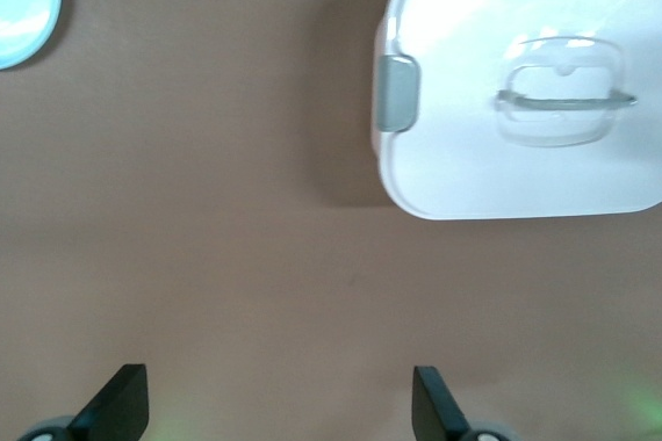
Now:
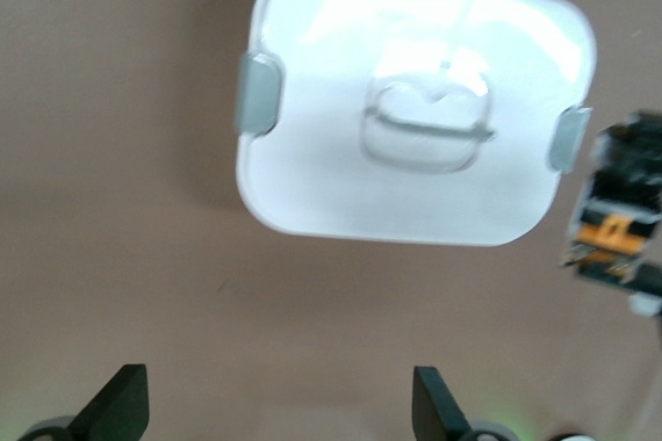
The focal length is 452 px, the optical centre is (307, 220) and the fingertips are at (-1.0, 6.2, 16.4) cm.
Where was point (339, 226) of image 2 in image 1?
[482, 210]
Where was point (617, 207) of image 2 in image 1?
out of view
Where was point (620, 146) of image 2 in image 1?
out of view
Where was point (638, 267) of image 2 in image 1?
out of view
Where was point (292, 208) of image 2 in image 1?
[435, 198]
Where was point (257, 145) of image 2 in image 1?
[399, 141]
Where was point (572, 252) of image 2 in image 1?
out of view
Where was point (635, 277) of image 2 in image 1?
out of view
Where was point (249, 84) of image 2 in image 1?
[389, 83]
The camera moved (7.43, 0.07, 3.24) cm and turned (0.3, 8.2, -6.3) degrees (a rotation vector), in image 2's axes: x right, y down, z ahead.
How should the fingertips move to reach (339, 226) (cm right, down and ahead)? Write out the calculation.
Match in image 1: (482, 210)
Lens distortion: small
Without the rotation = (482, 210) rotated by (-0.3, -8.2, 6.3) degrees = (411, 228)
Parallax in x = 411 - 339 = 72 px
Pixels from centre = 411 - 307 = 104 px
Depth = (focal length × move right - pixels from centre × move ahead) / parallax = (452 × 7.43 - 104 × 3.24) / 72 = (3358.36 - 336.96) / 72 = 3021.4 / 72 = 42.0 cm
Right of the camera = (x - centre x) × depth / focal length = (339 - 307) × 42.0 / 452 = 3.0 cm
Down from the camera = (y - centre y) × depth / focal length = (226 - 220) × 42.0 / 452 = 0.6 cm
Offset = (right, down, depth) - fingertips = (3.0, 0.6, 42.0) - (-1.0, 6.2, 16.4) = (4.0, -5.6, 25.6) cm
Between the fingers? no
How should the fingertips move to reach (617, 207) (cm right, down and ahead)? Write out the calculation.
Match in image 1: out of view, so can't triangulate
Depth ≈ 16.5 cm
Right of the camera = (x - centre x) × depth / focal length = (617 - 307) × 16.5 / 452 = 11.3 cm
Down from the camera = (y - centre y) × depth / focal length = (207 - 220) × 16.5 / 452 = -0.5 cm
Offset = (right, down, depth) - fingertips = (11.3, -0.5, 16.5) - (-1.0, 6.2, 16.4) = (12.3, -6.7, 0.1) cm
Between the fingers? no
